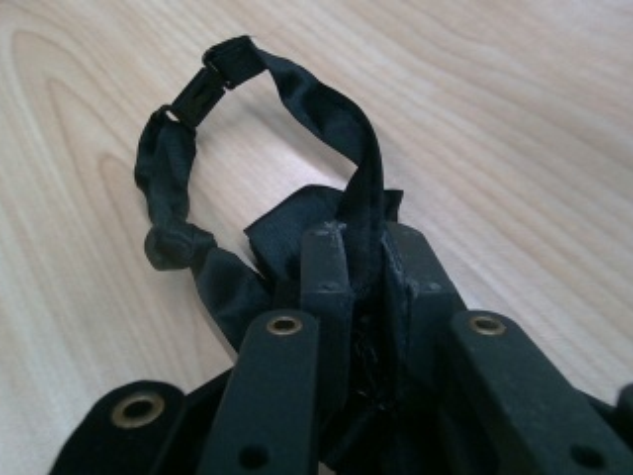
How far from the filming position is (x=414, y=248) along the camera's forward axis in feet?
0.290

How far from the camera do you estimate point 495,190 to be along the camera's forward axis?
123 mm

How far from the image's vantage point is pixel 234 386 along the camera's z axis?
0.058 m

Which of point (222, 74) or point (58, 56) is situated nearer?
point (222, 74)

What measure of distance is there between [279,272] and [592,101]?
11.5 centimetres

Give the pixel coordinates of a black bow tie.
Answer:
(297, 232)

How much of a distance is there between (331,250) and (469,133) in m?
0.073

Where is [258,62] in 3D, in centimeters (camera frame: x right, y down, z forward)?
(-1.7, -5.3, 12.9)

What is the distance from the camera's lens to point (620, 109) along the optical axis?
0.132 m

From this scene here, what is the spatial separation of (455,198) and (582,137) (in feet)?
0.149

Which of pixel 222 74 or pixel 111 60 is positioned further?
pixel 111 60

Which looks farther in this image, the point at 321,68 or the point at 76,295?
the point at 321,68

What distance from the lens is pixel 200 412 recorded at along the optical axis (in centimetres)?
6.3

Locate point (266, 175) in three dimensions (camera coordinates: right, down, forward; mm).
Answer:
(-16, -19, 135)

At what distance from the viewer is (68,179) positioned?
14.2cm

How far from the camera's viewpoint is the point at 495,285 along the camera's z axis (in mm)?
110

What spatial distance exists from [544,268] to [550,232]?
1.1cm

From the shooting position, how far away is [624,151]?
0.125 metres
